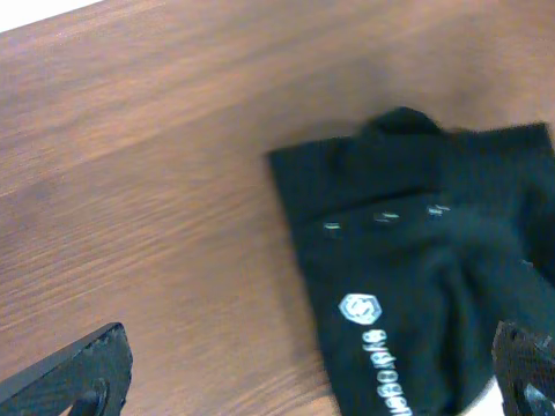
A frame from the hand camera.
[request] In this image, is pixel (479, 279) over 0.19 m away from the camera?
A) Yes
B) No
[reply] A
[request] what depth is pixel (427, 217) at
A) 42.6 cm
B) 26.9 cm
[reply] B
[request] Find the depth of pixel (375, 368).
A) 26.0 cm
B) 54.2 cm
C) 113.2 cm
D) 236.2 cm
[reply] A
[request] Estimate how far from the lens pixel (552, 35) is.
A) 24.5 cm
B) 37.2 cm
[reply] B
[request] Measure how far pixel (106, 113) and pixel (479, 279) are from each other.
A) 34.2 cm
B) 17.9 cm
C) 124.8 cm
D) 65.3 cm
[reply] A
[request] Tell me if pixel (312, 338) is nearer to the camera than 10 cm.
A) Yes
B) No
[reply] B
